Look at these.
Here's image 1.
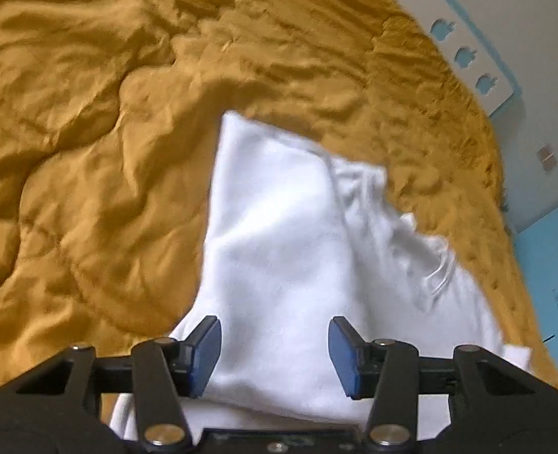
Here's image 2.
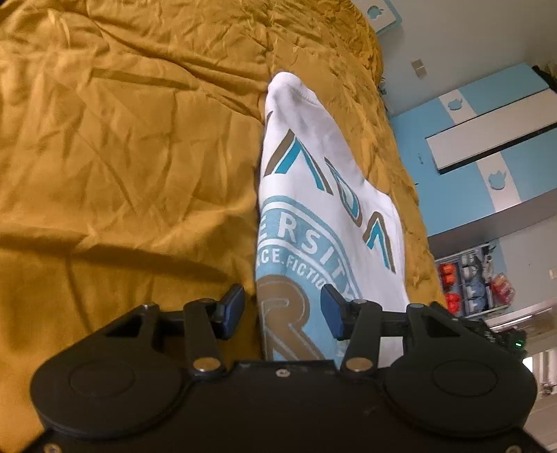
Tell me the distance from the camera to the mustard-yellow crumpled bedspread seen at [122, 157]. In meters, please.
0.124
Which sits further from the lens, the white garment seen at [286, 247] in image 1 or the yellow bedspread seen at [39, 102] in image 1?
white garment
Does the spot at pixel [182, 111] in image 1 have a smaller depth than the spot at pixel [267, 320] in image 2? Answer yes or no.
no
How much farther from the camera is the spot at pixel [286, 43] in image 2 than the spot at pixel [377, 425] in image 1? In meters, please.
0.306
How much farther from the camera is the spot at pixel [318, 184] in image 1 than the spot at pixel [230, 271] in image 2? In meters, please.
0.167
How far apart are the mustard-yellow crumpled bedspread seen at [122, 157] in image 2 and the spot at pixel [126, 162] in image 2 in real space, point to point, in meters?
0.004
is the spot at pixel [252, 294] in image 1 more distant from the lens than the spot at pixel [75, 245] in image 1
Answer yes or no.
yes
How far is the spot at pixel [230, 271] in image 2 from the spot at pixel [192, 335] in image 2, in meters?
0.080
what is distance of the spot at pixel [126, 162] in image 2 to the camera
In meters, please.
0.125
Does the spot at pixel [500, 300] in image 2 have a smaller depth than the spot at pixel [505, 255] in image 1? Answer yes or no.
no
